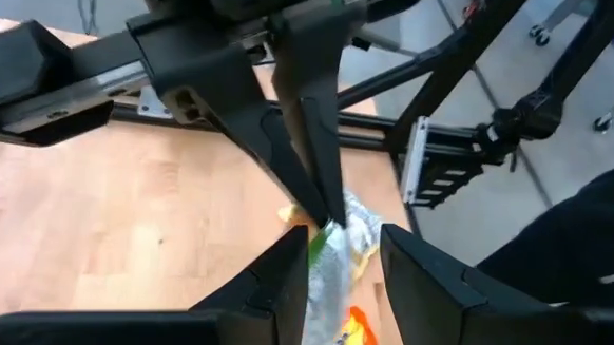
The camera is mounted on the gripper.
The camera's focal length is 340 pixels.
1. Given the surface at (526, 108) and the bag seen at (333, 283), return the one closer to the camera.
The bag seen at (333, 283)
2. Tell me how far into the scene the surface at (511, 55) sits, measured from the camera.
Roughly 3034 millimetres
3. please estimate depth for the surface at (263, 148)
Roughly 123 millimetres
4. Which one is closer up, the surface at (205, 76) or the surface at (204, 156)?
The surface at (205, 76)
